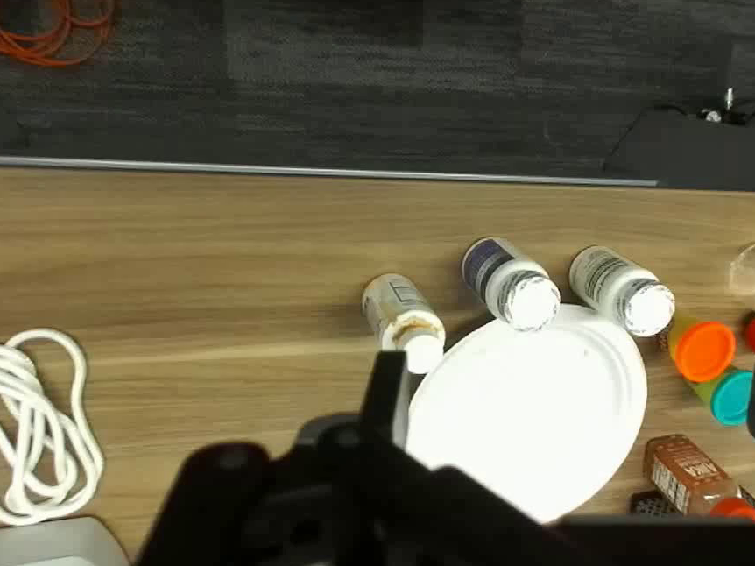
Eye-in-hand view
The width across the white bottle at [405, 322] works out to 3.9cm.
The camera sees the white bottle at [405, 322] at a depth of 40.4cm.
